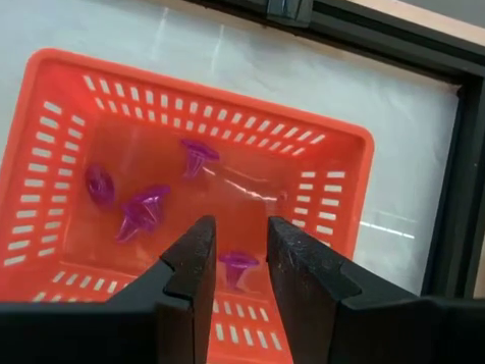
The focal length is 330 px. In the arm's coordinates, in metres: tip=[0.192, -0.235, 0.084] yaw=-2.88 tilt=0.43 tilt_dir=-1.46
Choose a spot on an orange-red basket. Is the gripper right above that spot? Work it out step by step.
Orange-red basket: at (46, 130)
Going straight down, the gripper lands at: (226, 220)
Gap right in the picture ≈ -0.085 m
Gap up in the picture ≈ 0.043 m
Picture right, in the arm's axes = (cos(yaw), sin(yaw)) = (cos(-2.88), sin(-2.88)) = (-0.966, -0.259)
Picture up, in the arm's axes = (-sin(yaw), cos(yaw)) = (0.259, -0.966)
Move = gap right × picture right + gap up × picture up = -0.085 × (-0.966, -0.259) + 0.043 × (0.259, -0.966) = (0.093, -0.020) m
New position = tip + move = (0.192, -0.235) + (0.093, -0.020) = (0.285, -0.255) m
Length of the move = √(0.093² + (-0.020)²) = 0.095 m
Lined up (within 0.02 m)? 0.095 ≥ 0.02, so no
